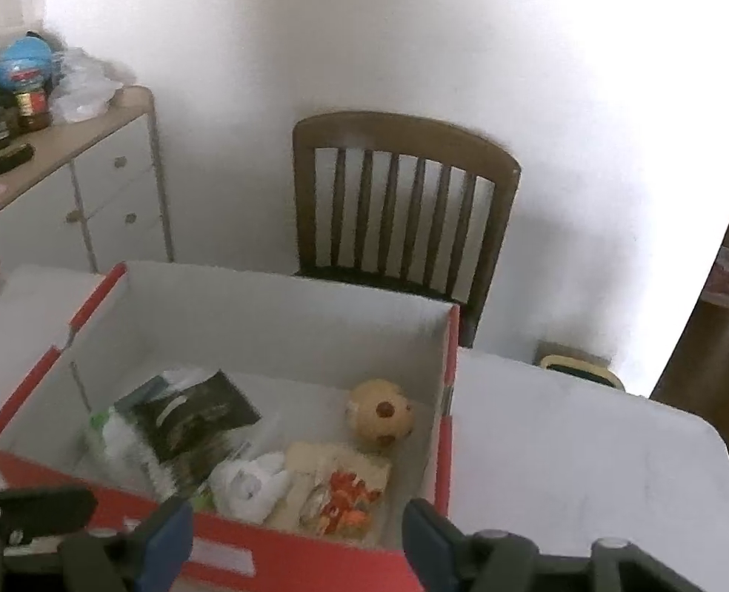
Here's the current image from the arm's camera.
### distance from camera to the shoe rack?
I can't spot any shoe rack.

